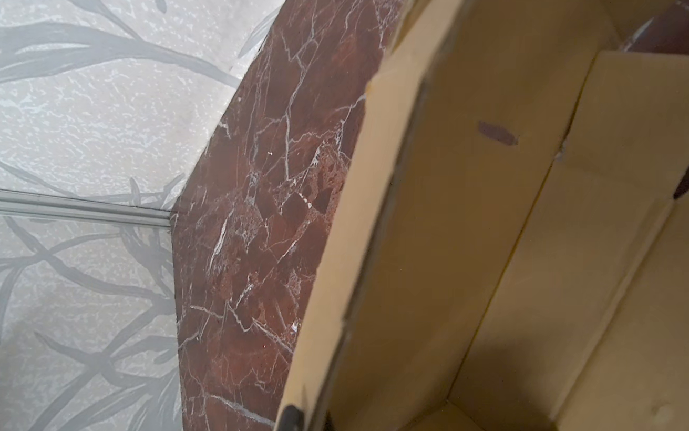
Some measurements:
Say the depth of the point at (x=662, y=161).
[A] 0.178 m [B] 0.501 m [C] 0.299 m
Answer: [A] 0.178 m
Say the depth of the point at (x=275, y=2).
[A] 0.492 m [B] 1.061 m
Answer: [A] 0.492 m
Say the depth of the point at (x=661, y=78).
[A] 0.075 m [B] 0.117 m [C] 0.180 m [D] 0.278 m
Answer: [C] 0.180 m
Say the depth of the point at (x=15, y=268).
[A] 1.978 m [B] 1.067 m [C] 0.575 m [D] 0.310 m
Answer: [C] 0.575 m
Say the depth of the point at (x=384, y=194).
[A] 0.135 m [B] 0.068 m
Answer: [B] 0.068 m
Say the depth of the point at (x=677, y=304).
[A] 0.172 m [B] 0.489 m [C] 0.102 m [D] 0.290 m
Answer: [A] 0.172 m
